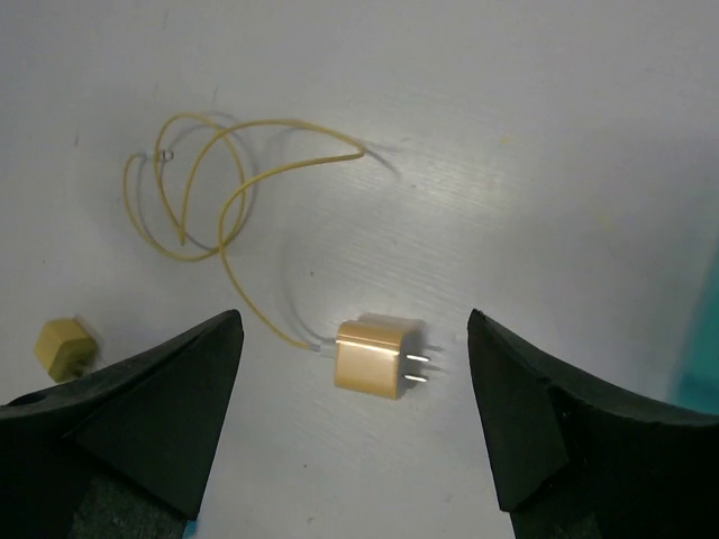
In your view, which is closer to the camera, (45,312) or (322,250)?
(322,250)

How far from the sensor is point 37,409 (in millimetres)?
67

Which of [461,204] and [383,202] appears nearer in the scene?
[461,204]

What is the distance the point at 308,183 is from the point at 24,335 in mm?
373

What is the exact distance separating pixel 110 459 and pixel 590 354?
23.9 centimetres

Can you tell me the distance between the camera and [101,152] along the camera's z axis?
402 millimetres

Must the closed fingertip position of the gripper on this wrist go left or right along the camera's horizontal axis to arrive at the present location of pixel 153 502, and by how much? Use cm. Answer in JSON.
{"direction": "left", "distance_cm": 3.9}

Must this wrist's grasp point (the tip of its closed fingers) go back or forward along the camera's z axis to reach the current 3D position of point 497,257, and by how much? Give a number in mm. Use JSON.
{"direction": "forward", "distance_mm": 115}

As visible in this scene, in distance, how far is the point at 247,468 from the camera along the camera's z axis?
34.3cm

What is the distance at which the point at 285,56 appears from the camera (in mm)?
320

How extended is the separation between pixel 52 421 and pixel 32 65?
53.1 centimetres

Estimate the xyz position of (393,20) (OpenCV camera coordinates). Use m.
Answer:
(0.016, -0.161, 0.286)

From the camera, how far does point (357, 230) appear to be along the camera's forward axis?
11.82 inches

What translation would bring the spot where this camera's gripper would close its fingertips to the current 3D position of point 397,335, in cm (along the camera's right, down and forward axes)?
(2.3, 2.3, 12.0)

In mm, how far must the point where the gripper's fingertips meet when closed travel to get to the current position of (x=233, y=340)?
39

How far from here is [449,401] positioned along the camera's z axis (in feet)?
0.909

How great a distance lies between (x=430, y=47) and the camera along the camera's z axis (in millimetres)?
277

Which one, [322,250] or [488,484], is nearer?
[488,484]

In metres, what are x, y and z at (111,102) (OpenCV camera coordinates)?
(-0.232, -0.149, 0.395)

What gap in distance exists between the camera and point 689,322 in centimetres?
22.5

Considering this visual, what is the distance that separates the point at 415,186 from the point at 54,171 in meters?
0.372

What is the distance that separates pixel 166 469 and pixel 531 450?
0.254 feet

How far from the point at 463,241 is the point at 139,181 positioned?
0.287 metres

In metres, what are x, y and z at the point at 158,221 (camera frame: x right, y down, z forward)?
(-0.179, -0.039, 0.375)

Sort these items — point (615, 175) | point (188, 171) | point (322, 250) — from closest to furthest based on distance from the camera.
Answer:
point (615, 175), point (322, 250), point (188, 171)

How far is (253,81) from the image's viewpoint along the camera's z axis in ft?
1.090

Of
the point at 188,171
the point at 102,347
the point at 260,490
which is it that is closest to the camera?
the point at 260,490
